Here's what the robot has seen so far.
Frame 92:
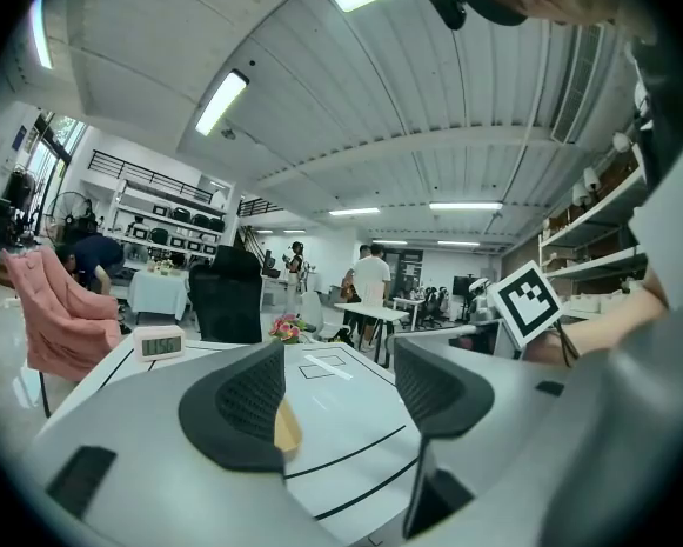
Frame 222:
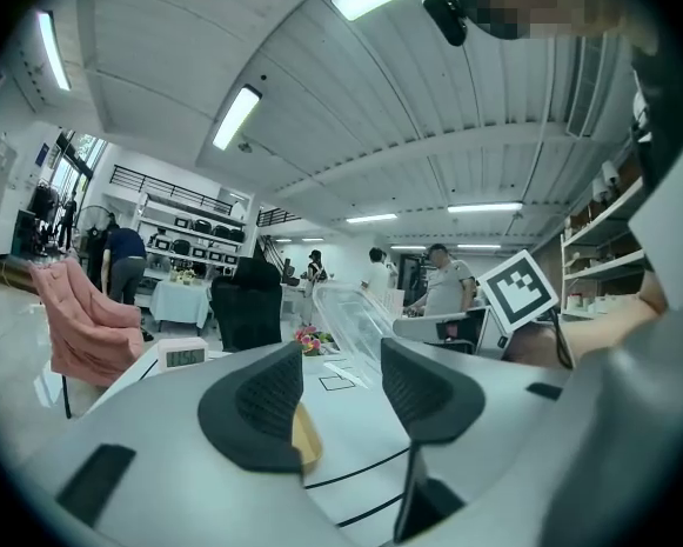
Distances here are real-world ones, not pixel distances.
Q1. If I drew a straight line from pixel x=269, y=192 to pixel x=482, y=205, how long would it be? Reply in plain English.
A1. Pixel x=482, y=205 lies at a distance from pixel x=269, y=192 of about 13.7 ft.

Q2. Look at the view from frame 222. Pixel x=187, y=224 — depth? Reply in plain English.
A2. Pixel x=187, y=224 appears at a camera distance of 7.4 ft.

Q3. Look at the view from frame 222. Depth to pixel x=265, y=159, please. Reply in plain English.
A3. The estimated depth of pixel x=265, y=159 from the camera is 8.2 ft.

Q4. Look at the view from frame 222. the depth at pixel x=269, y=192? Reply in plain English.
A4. The scene depth at pixel x=269, y=192 is 11.9 ft.

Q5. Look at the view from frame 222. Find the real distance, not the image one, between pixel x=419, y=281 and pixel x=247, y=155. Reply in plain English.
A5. The distance separating pixel x=419, y=281 and pixel x=247, y=155 is roughly 17.0 ft.

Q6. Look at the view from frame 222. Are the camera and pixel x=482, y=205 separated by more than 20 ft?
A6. no

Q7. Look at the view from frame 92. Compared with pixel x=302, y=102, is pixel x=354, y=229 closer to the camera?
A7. no

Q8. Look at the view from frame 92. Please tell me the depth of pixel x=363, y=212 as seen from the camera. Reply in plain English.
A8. The distance from the camera to pixel x=363, y=212 comes out to 11.4 ft.

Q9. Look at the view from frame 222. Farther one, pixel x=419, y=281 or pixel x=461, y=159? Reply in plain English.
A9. Comparing how far pixel x=419, y=281 and pixel x=461, y=159 are from the camera, the farther is pixel x=419, y=281.

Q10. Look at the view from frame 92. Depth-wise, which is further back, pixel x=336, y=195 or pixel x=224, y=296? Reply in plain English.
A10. Out of pixel x=336, y=195 and pixel x=224, y=296, the one further from the camera is pixel x=336, y=195.

